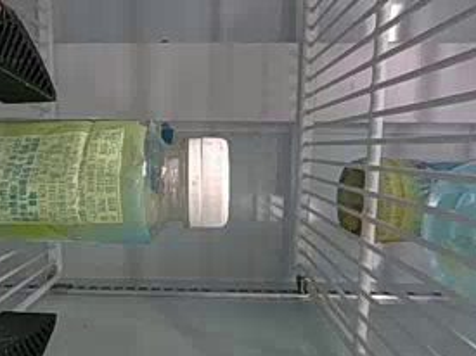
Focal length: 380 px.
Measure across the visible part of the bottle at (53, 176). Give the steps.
Physical size ≈ 5.1 cm
Opposite edges: (53, 121), (53, 239)
Size in pixels = 239 − 121 = 118 px
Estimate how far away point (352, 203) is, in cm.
28.3
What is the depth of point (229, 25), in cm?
41.5
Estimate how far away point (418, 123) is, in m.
0.41
